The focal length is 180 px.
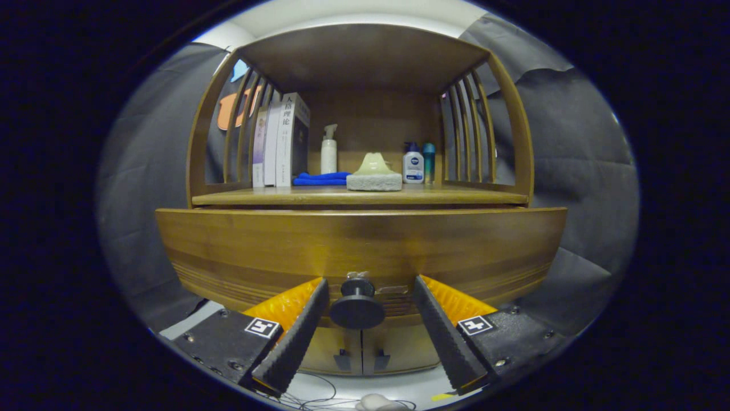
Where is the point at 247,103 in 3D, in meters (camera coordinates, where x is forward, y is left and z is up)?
(0.280, 0.287, 0.282)

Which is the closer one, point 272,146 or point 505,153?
point 272,146

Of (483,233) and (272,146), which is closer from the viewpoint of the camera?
(483,233)

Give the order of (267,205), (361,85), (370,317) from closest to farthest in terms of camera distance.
(370,317), (267,205), (361,85)

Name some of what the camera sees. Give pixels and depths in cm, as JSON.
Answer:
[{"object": "round dark drawer knob", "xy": [357, 308], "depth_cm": 10.5}, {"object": "wooden bench", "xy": [359, 196], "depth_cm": 19.6}, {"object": "white pump bottle", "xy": [328, 151], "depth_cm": 47.5}, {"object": "teal-capped tube", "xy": [429, 161], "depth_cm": 52.4}, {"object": "folded blue cloth", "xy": [321, 177], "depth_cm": 39.4}]

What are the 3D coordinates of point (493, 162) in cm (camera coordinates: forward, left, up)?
(30.1, -25.0, 10.6)

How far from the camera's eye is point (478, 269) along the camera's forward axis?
0.147m

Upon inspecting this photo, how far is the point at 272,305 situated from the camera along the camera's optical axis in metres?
0.089

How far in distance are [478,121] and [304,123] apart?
45.6cm

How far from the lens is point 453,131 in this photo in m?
0.462

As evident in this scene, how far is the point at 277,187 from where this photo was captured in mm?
340

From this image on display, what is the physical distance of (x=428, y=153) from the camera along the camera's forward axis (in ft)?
1.677

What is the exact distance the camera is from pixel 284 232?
130mm

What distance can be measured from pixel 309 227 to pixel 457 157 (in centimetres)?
45.9

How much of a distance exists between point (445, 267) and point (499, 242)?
0.063m

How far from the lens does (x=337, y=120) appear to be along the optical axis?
0.502 metres

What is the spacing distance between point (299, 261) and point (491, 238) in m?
0.171

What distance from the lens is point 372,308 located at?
10.5 centimetres
